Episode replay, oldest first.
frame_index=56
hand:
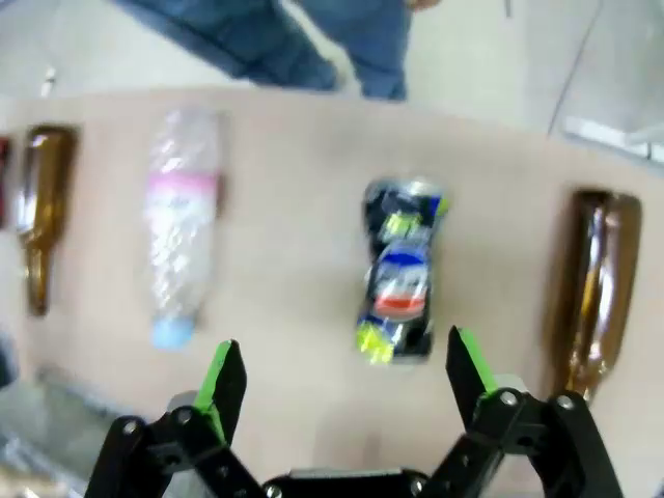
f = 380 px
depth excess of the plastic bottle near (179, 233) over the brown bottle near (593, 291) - 6.2 centimetres
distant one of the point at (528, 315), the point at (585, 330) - the point at (528, 315)
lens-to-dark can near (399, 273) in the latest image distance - 20.7 centimetres
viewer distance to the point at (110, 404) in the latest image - 29.3 centimetres
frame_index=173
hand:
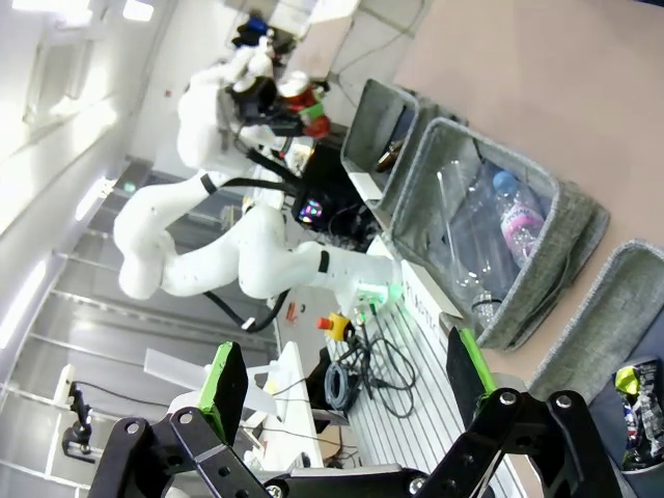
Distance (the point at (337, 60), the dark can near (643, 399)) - 179.7 centimetres
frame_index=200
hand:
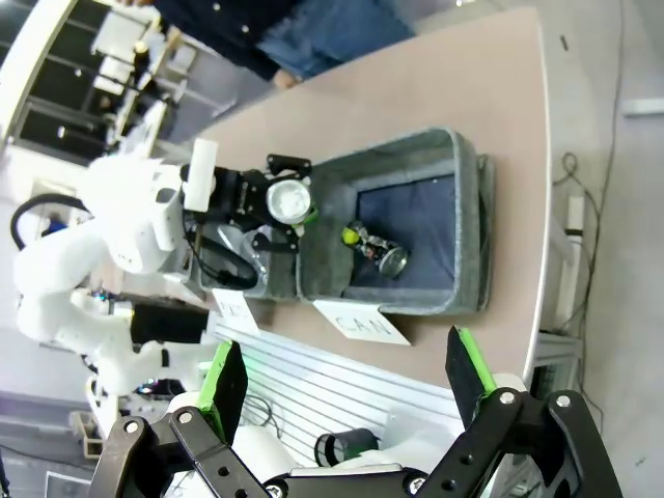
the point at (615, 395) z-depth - 85.6 centimetres
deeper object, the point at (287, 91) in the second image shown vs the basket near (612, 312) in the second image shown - the point at (287, 91) in the second image shown
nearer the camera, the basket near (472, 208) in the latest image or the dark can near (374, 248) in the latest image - the basket
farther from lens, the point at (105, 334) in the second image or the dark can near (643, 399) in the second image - the point at (105, 334) in the second image
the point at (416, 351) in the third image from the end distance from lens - 21.1 centimetres
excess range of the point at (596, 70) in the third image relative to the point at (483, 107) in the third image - 51.9 centimetres
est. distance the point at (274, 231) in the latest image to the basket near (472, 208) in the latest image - 25.6 centimetres
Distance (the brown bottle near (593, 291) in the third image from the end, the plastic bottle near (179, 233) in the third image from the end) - 27.8 centimetres
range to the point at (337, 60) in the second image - 165.1 centimetres
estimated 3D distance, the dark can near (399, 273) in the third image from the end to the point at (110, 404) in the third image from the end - 29.4 centimetres
